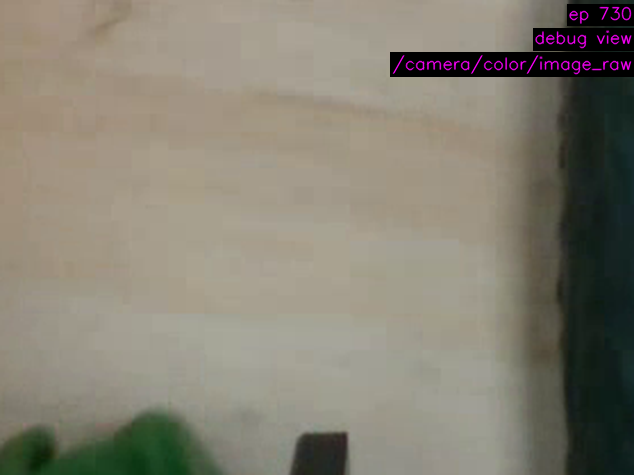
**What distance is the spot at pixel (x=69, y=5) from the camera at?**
Around 30.4 centimetres.

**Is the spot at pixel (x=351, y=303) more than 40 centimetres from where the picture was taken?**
no

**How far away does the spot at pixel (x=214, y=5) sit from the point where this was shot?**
Roughly 30.0 centimetres from the viewpoint.

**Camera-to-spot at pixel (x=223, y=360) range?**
Looks like 28.1 centimetres.

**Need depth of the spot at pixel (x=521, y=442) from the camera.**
Roughly 27.0 centimetres from the viewpoint.

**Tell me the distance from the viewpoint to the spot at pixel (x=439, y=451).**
27.1 centimetres.

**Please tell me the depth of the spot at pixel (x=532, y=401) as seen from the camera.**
It's 27.2 centimetres away.

